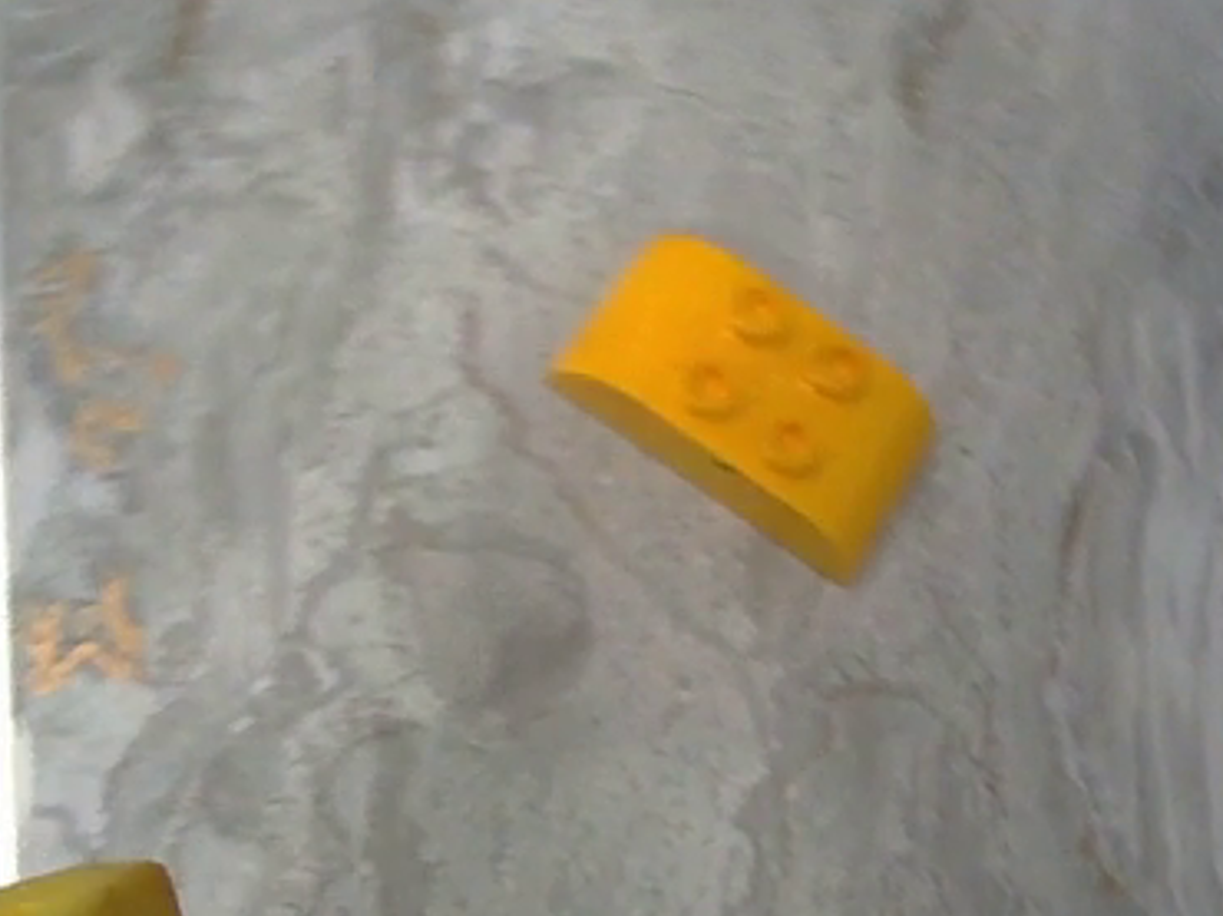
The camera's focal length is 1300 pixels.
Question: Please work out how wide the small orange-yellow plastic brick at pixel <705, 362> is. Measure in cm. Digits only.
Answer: 3.5

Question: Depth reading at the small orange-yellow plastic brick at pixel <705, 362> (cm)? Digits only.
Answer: 21.2

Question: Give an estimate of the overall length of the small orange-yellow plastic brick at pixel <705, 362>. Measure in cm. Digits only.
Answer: 6.0

